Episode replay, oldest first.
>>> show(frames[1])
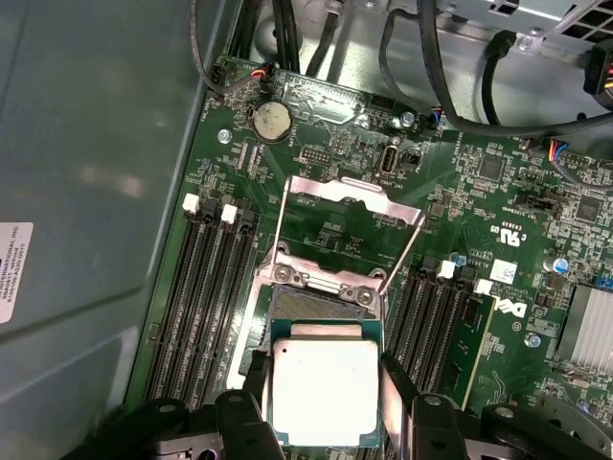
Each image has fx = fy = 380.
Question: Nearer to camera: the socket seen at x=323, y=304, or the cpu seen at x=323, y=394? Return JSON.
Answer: {"value": "cpu"}

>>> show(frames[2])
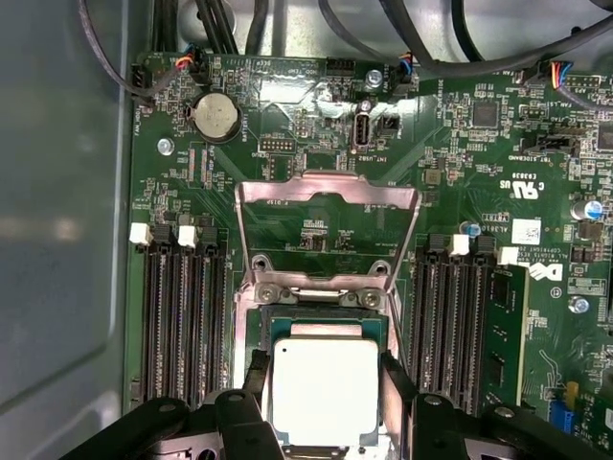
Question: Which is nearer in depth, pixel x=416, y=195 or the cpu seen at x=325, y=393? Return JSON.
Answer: {"value": "cpu seen at x=325, y=393"}

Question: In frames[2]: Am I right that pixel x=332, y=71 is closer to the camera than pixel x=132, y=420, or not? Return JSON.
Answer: {"value": false}

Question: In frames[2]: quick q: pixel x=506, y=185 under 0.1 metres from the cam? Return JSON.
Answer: {"value": false}

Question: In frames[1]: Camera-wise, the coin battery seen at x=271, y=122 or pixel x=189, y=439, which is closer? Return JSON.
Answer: {"value": "pixel x=189, y=439"}

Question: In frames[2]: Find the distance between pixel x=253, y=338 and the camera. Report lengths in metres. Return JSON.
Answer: {"value_m": 0.179}

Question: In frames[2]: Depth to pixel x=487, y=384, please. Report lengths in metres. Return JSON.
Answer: {"value_m": 0.170}

